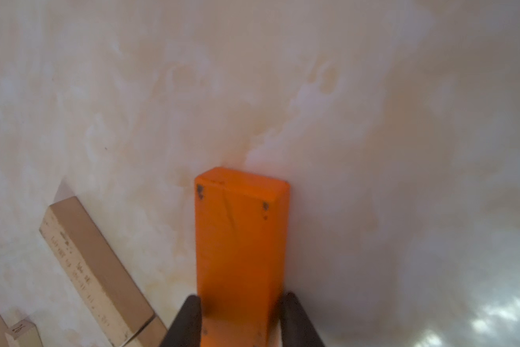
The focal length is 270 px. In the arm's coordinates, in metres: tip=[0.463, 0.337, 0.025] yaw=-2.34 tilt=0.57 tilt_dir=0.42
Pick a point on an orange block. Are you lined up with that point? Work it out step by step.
Orange block: at (241, 246)
Spot straight below the gripper: (238, 310)
Error right in the image: about 0.005 m
Error up in the image: about 0.028 m
Image right, in the arm's axes = (cos(yaw), sin(yaw)) = (cos(-2.34), sin(-2.34)) = (-0.696, -0.718)
Image up, in the arm's axes = (-sin(yaw), cos(yaw)) = (0.718, -0.696)
Move = error right * image right + error up * image up = 0.005 * (-0.696, -0.718) + 0.028 * (0.718, -0.696) = (0.017, -0.023) m
New position = tip + move = (0.463, 0.337) + (0.017, -0.023) = (0.480, 0.314) m
Length of the move = sqrt(0.017^2 + (-0.023)^2) = 0.029 m
Lined up (within 0.02 m)? 0.029 >= 0.02, so no
